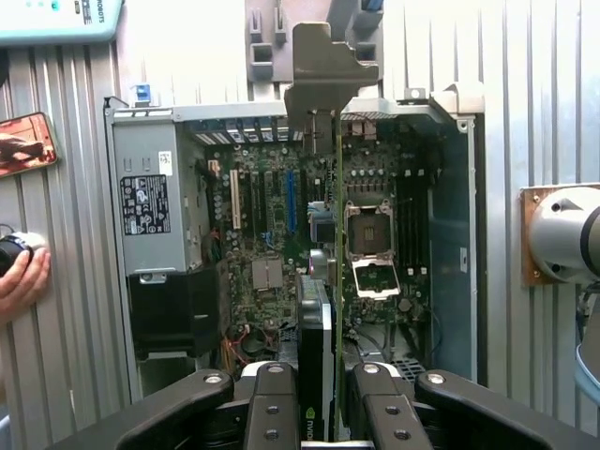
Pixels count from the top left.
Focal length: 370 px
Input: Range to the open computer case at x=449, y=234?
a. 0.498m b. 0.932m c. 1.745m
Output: a. 0.498m
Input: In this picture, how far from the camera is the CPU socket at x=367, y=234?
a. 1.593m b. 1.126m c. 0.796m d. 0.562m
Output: d. 0.562m
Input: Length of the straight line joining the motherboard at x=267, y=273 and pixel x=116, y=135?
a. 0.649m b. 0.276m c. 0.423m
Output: b. 0.276m
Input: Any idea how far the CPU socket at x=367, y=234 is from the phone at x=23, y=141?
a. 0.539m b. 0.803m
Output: a. 0.539m
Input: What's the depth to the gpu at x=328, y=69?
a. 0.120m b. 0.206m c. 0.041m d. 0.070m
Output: a. 0.120m
